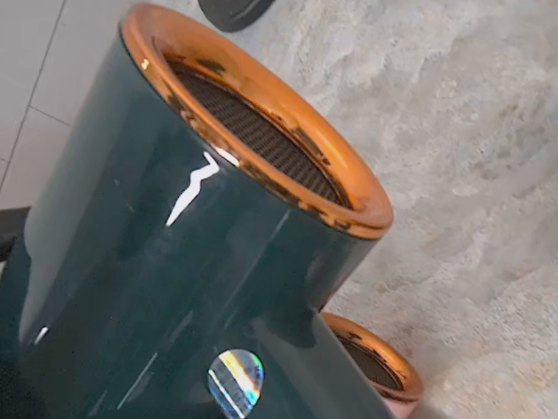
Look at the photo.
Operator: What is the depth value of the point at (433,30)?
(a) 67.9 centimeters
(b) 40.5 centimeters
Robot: b
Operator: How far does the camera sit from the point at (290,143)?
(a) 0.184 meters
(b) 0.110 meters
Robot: a
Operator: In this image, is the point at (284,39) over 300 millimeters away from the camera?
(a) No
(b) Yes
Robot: b
